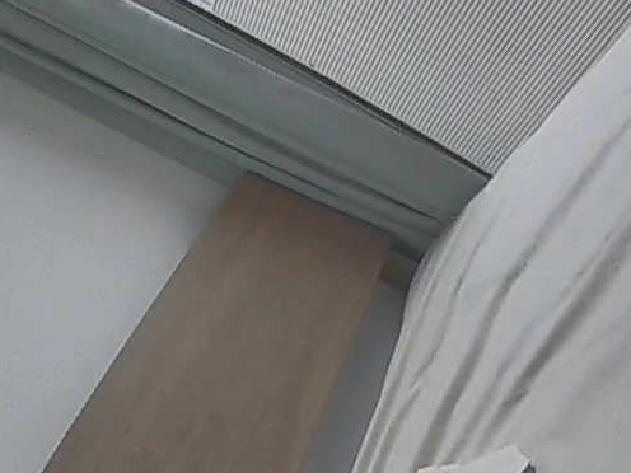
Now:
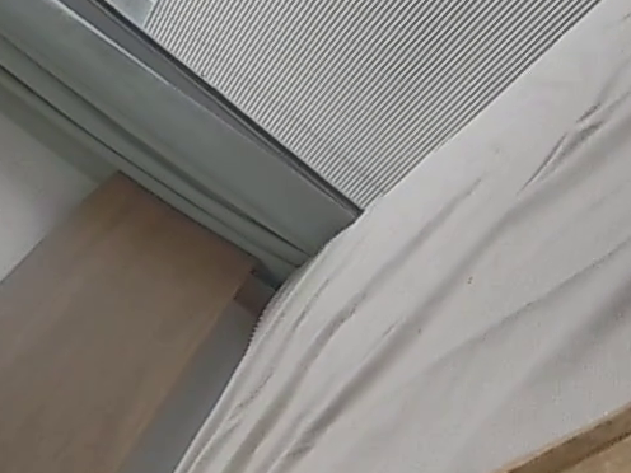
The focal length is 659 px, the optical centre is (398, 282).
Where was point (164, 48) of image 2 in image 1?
[273, 47]
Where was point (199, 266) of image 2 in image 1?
[341, 250]
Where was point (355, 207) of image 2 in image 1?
[483, 171]
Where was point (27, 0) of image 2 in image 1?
[135, 23]
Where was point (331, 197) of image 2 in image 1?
[457, 164]
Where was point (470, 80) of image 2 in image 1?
[580, 29]
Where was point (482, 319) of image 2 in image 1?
out of view
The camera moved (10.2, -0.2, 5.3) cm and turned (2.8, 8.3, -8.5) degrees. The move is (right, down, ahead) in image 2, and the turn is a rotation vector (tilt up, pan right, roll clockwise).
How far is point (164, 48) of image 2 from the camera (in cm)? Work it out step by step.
In image 1: (273, 47)
Lens distortion: too large to triangulate
Depth by eye ~ 136.3 cm
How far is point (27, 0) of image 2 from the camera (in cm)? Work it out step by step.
In image 1: (135, 23)
Lens distortion: too large to triangulate
Depth by eye ~ 118.2 cm
